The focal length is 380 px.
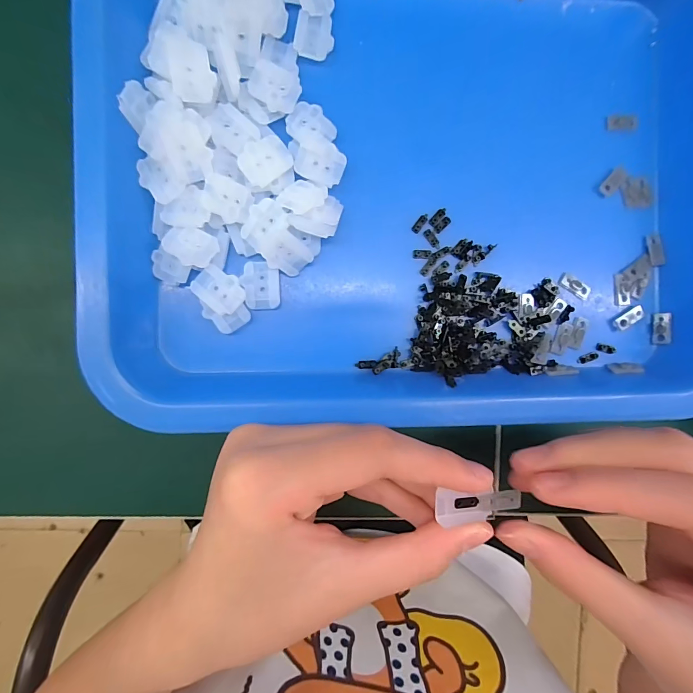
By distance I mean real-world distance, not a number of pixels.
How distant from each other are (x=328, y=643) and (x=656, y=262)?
32.3cm

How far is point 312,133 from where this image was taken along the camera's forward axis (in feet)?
0.56

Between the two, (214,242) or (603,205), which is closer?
(214,242)

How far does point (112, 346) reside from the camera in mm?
150

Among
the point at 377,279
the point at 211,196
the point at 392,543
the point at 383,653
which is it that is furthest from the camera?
the point at 383,653

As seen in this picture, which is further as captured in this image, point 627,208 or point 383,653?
point 383,653

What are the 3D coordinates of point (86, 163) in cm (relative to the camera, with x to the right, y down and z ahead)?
(-10.0, -7.1, 14.7)

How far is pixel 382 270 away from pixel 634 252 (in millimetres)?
127

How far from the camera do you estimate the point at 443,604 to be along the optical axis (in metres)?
0.32

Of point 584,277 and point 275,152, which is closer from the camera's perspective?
point 275,152

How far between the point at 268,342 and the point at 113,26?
0.463ft

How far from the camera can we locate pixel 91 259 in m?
0.15

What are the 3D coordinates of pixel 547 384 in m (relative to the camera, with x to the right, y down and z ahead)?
(0.096, 0.018, 0.182)

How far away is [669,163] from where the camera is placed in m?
0.18

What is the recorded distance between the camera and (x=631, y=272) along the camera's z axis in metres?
0.19

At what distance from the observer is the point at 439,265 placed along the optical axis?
182mm

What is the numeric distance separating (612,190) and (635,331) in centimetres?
7.1

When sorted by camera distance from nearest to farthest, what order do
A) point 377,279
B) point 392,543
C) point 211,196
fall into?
point 392,543 → point 211,196 → point 377,279

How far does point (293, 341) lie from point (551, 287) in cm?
12.8

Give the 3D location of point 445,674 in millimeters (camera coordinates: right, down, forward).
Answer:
(70, 234, 271)

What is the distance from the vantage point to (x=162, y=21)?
0.537ft

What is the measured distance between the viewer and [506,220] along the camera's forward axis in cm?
18.6

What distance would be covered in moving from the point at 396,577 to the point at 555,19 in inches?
10.25
